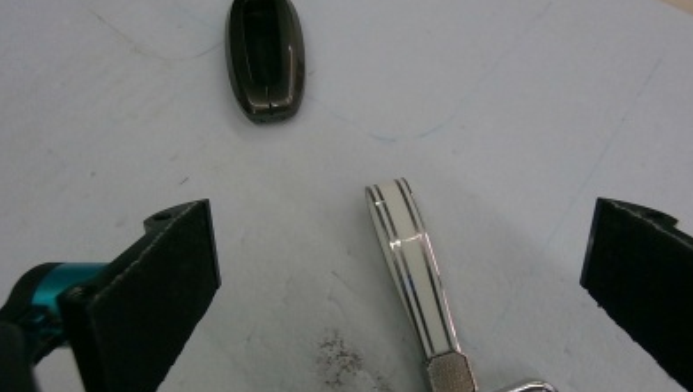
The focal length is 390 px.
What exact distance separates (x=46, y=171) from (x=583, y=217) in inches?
9.96

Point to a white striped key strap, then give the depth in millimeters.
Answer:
[412,270], 148 millimeters

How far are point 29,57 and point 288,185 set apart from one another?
0.168 metres

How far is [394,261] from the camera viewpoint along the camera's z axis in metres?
0.149

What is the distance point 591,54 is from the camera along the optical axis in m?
0.222

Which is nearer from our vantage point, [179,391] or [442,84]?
[179,391]

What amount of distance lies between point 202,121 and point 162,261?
14.0 cm

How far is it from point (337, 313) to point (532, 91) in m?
0.159

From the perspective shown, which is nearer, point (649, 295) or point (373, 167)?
point (649, 295)

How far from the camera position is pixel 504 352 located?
14.8 cm

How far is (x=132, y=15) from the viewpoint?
9.16 inches

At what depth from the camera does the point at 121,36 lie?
0.737ft

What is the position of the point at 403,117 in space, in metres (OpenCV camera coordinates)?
(0.030, -0.041, 0.200)

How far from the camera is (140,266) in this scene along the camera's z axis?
66mm

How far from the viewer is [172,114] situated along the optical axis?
0.200 meters

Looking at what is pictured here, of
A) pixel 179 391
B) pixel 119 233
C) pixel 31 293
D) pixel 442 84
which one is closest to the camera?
pixel 31 293

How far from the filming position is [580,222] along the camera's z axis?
0.572 ft

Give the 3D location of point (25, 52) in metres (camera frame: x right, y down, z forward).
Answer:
(-0.178, -0.080, 0.219)

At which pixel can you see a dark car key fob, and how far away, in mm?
[266, 54], 199 mm
